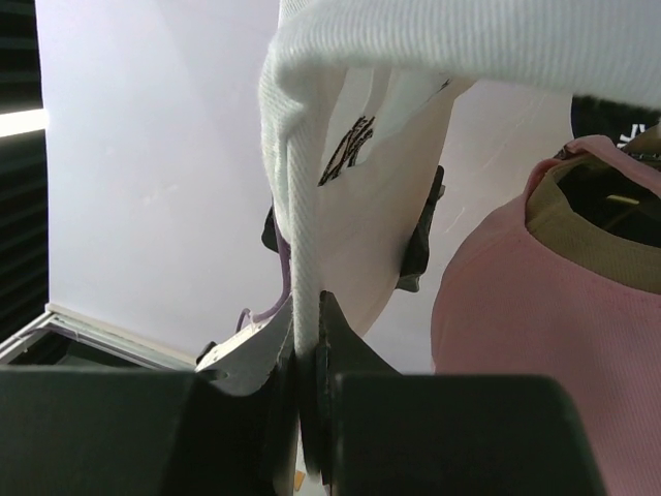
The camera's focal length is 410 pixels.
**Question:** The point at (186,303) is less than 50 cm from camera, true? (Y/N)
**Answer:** N

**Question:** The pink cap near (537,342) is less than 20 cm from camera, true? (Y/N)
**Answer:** Y

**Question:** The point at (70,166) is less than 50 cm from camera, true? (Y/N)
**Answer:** N

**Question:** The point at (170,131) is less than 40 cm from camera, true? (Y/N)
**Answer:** N

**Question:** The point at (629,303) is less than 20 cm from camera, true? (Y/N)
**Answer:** Y

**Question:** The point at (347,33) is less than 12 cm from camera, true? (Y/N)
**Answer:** Y

